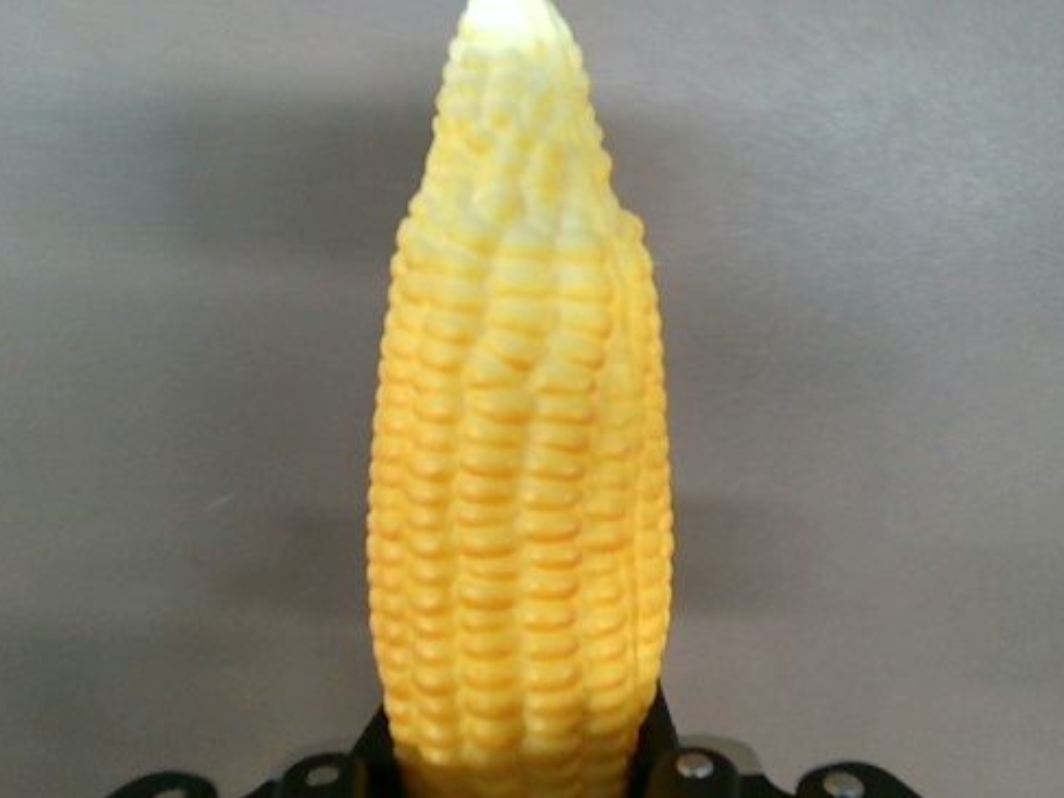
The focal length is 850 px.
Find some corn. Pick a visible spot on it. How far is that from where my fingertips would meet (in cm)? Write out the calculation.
Where the fingertips would meet: pixel (532, 692), depth ~ 16.4 cm
Corn: pixel (522, 524), depth ~ 10.9 cm
Ahead = object depth - fingertip depth = 10.9 - 16.4 = -5.5 cm
Right of the fingertips ~ 0.2 cm
Down from the fingertips ~ -4.2 cm
Distance = sqrt(ahead**2 + right**2 + down**2) = sqrt((-5.5)**2 + 0.2**2 + (-4.2)**2) = 6.9 cm
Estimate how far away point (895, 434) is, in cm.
19.1
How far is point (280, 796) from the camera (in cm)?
11.0
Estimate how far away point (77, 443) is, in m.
0.201
